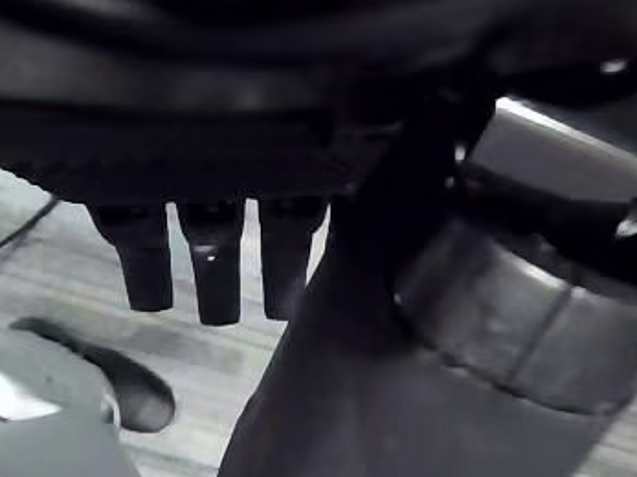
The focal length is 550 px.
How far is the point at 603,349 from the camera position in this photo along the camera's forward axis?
0.203 feet

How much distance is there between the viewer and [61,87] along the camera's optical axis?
62mm

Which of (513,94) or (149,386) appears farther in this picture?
(149,386)

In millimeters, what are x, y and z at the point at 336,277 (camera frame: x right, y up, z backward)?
(2, -5, -72)

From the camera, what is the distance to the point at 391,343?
6.9 centimetres

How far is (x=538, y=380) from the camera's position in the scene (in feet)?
0.209

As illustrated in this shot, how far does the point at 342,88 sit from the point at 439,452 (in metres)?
0.046

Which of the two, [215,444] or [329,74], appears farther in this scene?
[215,444]

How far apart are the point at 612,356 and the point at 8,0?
7.1cm

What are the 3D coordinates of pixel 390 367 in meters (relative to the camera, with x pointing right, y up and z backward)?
(0.009, -0.016, -0.069)

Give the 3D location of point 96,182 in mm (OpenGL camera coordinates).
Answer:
(-35, 9, -87)

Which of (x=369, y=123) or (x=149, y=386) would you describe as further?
(x=149, y=386)

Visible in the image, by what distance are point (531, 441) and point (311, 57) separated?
0.051 meters

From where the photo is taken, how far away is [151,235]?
0.438 feet

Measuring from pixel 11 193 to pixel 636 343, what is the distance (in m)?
0.625

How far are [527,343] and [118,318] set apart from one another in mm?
581

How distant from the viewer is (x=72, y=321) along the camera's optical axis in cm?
57.4

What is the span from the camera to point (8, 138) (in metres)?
0.069

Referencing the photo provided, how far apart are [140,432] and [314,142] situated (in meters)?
0.582

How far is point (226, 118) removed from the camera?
68mm

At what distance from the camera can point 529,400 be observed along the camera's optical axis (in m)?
0.065
